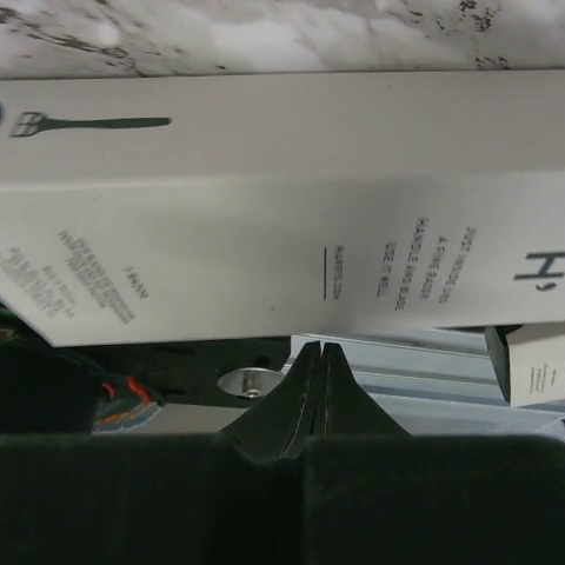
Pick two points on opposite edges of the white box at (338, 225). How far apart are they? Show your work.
True size ≈ 6.1 cm
Opposite edges: (335, 74), (341, 329)
Apparent size = √((341 − 335)² + (329 − 74)²) = 255 px
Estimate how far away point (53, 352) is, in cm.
15.7
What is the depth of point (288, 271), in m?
0.10
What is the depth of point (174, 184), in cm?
8.0
